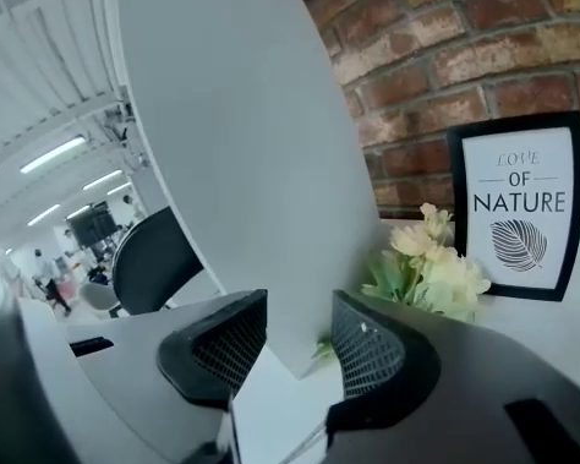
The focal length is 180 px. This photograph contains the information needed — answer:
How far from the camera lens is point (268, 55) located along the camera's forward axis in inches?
5.01

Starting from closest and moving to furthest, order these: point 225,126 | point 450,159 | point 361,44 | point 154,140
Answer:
point 154,140 < point 225,126 < point 450,159 < point 361,44

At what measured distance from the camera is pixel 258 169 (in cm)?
13.9

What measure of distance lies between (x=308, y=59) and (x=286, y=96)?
0.238 ft

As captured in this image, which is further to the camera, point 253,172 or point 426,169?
point 426,169

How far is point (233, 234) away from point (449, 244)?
0.834 ft

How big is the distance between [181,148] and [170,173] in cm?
1.8

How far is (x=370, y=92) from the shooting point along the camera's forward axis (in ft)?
0.76

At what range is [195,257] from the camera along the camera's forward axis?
441mm

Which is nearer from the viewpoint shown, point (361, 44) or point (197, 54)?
point (197, 54)

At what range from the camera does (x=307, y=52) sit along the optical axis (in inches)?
6.00

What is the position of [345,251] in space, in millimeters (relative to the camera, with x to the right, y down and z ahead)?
(66, 24, 215)

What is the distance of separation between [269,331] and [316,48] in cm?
31.7

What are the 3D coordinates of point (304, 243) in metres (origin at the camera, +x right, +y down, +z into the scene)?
(0.013, 0.011, 0.175)

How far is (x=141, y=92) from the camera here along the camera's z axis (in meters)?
0.08

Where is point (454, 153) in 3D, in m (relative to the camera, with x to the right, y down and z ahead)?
(0.182, -0.080, 0.149)

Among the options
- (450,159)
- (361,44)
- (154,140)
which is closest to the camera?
(154,140)

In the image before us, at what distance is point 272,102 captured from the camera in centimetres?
13.8

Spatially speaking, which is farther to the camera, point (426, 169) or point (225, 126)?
point (426, 169)

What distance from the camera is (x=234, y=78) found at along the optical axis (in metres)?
0.12

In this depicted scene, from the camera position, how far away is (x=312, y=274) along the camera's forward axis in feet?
0.61

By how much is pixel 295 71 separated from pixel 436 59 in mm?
197

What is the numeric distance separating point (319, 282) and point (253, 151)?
14.3 cm
